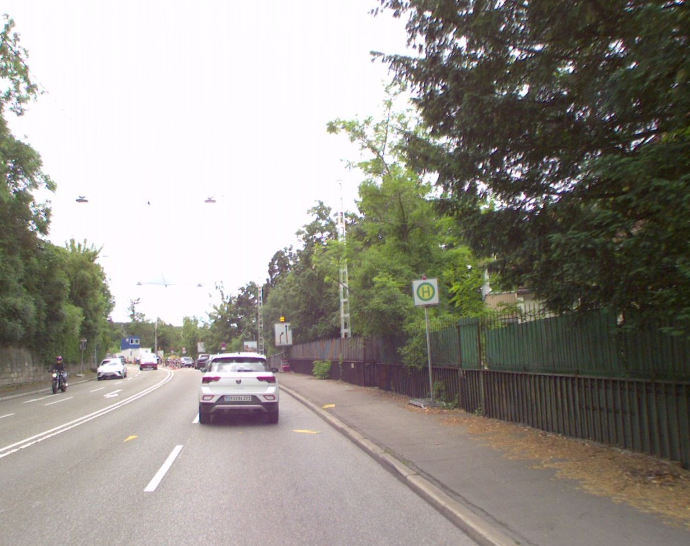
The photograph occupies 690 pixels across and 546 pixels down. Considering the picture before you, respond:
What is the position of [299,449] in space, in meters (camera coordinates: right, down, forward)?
(-0.75, 2.77, 8.36)

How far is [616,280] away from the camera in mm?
5217

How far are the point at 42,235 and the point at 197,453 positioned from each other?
27.3m

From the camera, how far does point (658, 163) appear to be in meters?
4.60

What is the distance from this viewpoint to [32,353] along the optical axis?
28.4 meters

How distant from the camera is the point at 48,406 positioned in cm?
1657

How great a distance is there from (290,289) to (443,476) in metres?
33.1

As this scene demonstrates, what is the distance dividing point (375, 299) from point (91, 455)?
32.7 feet

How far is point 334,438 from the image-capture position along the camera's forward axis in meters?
9.60

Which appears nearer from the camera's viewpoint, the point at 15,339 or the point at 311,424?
the point at 311,424

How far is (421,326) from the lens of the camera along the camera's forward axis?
1381 cm

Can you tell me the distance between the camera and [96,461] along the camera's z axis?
732 cm

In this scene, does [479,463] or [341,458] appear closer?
[479,463]

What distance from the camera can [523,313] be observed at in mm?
9994

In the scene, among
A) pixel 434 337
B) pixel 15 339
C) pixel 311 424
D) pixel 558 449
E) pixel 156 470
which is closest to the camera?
pixel 156 470

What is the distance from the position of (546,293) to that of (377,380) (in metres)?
14.3

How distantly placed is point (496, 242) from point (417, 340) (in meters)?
7.26

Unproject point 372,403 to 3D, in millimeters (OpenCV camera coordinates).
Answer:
(649, 3390, 14232)

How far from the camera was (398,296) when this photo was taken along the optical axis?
52.6 ft

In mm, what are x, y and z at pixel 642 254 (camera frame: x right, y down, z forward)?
(2410, -116, 4992)

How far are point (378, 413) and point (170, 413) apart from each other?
5.44 meters

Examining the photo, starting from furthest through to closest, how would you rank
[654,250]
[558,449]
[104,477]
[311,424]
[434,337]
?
[434,337]
[311,424]
[558,449]
[104,477]
[654,250]

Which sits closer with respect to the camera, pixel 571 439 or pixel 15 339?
pixel 571 439
